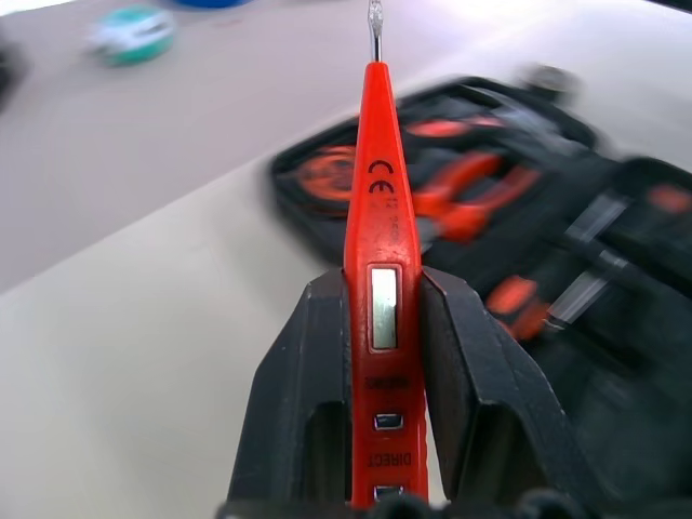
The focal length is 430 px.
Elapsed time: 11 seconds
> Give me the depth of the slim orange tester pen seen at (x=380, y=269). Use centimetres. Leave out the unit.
9.0
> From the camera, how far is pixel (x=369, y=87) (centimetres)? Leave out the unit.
10.6
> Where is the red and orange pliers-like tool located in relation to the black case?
The pliers-like tool is in the open black case.
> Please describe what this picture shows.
A dark gripper holds a slim red tester upright above a pale surface, with an open black tool case blurred in the background.
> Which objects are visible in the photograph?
The photograph shows a red tester with a metal tip, dark gripper jaws, an open black case of orange and black tools, and a blurry green and white round object.
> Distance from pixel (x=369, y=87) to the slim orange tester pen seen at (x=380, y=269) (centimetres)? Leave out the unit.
4.8
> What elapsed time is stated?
The stated elapsed time is 11 seconds.
